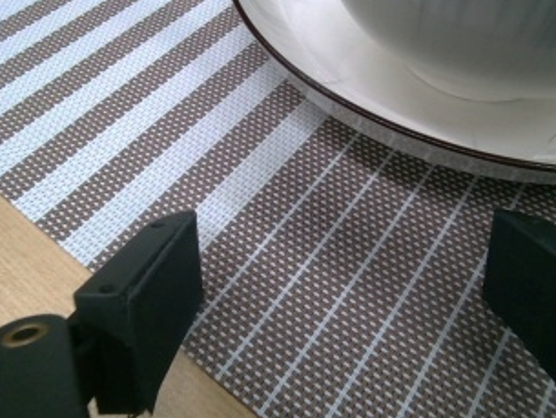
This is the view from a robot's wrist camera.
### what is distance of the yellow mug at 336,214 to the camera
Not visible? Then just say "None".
None

### Could you estimate how far the placemat at 307,261 is from the camera? Not visible? Then just say "None".
Close to 10.8 centimetres.

